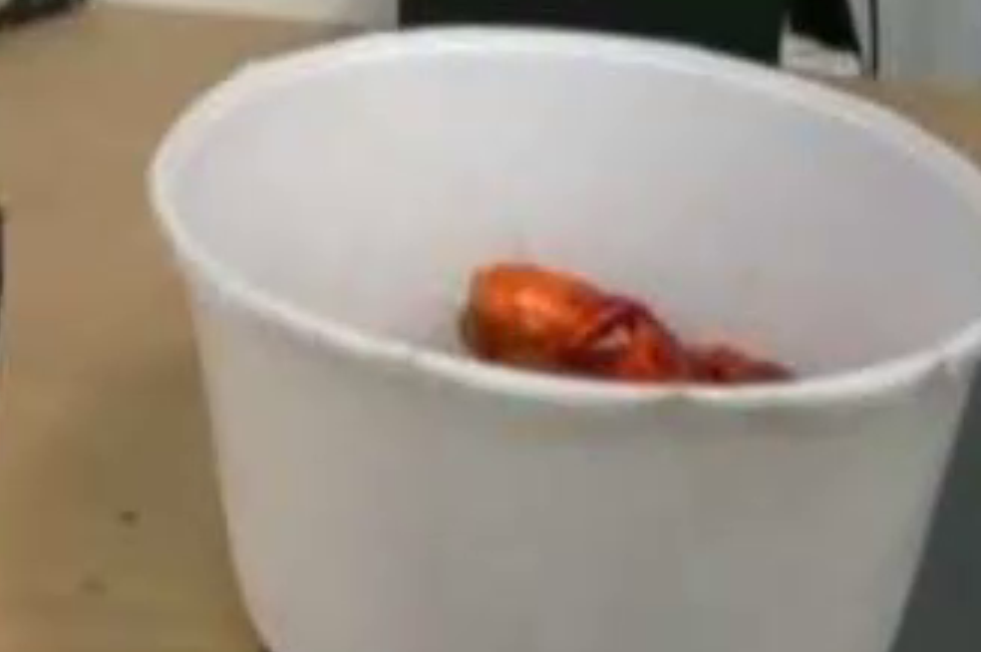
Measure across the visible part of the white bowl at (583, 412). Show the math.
Real size ≈ 17.8 cm
Edge pixels: (187, 280), (927, 527)
Size in the image = √((927 - 187)² + (527 - 280)²) = 780 px
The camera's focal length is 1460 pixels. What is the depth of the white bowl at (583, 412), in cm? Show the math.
Distance = focal length × real size / size in the image = 1460 × 17.8 / 780 = 33.3 cm
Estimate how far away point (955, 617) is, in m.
0.41
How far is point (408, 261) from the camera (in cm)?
47.8
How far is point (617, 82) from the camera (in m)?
0.49
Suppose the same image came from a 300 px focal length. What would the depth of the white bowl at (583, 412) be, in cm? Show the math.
Distance = focal length × real size / size in the image = 300 × 17.8 / 780 = 6.8 cm
